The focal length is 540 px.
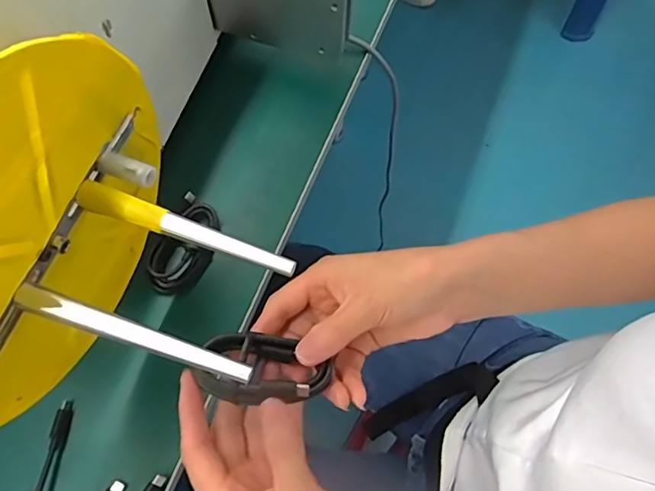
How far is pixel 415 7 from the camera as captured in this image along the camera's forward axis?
1445 mm

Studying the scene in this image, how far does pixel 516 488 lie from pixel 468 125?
1.53 m

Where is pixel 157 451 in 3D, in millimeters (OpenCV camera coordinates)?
(-123, 149, 387)

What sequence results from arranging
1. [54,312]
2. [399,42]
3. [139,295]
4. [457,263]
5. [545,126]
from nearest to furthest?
[54,312] < [457,263] < [139,295] < [399,42] < [545,126]

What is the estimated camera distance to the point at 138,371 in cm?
41.6

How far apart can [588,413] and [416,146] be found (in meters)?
1.53

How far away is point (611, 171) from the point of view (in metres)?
1.85

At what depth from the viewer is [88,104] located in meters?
0.27

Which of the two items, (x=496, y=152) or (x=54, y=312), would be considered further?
(x=496, y=152)

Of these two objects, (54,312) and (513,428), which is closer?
(54,312)

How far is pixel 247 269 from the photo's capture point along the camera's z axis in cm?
45.0

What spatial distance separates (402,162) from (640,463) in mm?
1574

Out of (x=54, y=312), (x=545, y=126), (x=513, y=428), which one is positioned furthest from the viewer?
(x=545, y=126)

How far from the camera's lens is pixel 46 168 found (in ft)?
0.82

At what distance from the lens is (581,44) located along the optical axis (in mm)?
1499

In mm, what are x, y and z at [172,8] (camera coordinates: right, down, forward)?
(-122, -188, 424)

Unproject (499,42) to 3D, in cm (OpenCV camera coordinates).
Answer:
(48.9, -57.6, 152.0)

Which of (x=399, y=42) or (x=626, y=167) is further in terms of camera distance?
(x=626, y=167)

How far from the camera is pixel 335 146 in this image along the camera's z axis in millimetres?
1329

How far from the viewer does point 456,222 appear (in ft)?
6.18

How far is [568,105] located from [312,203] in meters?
0.88

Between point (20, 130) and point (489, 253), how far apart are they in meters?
0.26

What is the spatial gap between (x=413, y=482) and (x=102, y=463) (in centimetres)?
29.6
